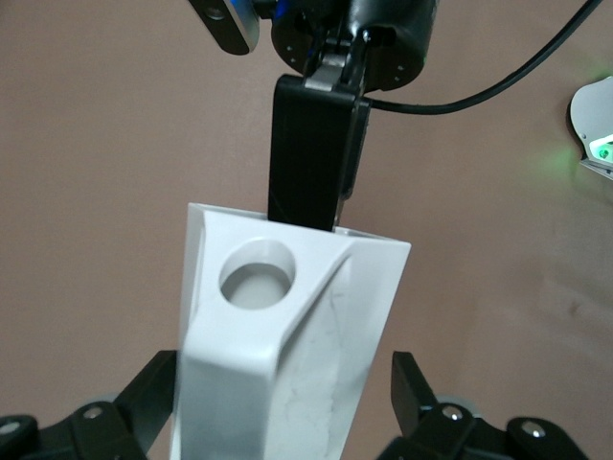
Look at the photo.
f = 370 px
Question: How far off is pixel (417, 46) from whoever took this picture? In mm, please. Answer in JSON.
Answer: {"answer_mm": 181}

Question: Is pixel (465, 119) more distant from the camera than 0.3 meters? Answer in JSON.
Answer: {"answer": true}

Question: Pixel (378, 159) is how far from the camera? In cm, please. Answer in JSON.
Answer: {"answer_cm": 61.5}

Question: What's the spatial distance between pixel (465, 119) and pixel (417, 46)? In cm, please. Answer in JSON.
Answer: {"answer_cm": 54.5}

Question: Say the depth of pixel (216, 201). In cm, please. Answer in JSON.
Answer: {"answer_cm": 55.0}

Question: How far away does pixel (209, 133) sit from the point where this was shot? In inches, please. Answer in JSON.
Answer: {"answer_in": 22.2}

